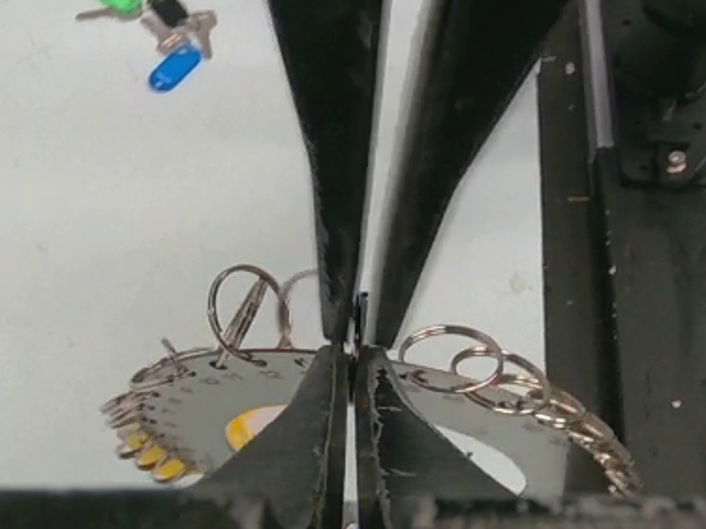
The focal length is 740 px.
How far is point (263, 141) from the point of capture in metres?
0.523

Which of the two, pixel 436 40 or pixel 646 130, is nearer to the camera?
pixel 436 40

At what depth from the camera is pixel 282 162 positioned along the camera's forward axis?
513mm

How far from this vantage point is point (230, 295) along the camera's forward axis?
1.509 feet

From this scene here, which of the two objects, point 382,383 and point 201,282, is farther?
point 201,282

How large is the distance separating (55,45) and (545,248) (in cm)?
40.7

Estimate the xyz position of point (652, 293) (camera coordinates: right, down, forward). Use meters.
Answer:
(0.185, 0.018, 0.449)

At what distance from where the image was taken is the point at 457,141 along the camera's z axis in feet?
0.352

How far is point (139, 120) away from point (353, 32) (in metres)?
0.470

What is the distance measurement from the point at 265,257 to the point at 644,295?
0.781 feet

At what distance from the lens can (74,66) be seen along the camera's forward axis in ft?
1.862

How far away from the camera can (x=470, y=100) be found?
4.05 inches

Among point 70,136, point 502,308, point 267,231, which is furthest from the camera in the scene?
point 70,136

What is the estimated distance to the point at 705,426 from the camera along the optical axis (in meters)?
0.405

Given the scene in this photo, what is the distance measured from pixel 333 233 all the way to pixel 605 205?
401 millimetres

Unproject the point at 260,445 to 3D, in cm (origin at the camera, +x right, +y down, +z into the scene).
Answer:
(-1.2, 2.4, 9.5)

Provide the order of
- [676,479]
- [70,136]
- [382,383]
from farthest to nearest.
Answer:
[70,136]
[676,479]
[382,383]

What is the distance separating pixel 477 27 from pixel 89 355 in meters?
0.396

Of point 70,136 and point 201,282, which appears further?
point 70,136

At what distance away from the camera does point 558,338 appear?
1.460 feet

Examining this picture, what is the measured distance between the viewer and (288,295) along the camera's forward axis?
457 mm

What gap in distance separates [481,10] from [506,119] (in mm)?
453

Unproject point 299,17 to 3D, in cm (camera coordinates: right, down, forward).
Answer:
(-0.7, -3.2, 9.7)
